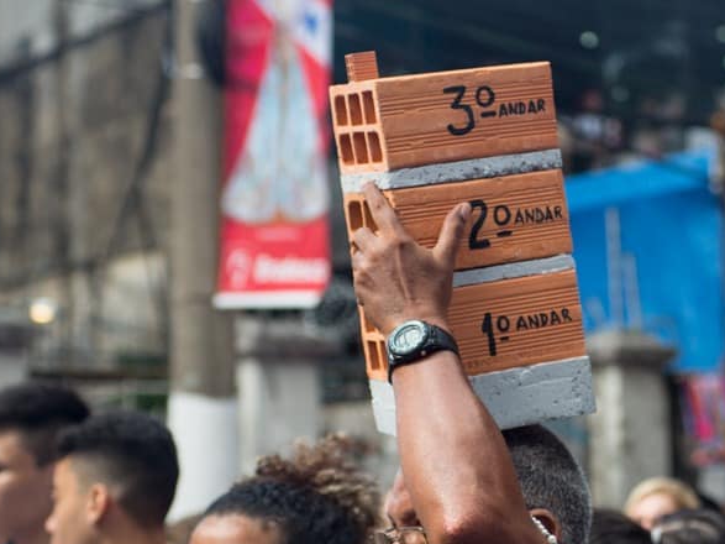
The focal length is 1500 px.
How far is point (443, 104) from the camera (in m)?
2.38
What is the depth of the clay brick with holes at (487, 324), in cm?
239.1
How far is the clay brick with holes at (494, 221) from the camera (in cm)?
239.5
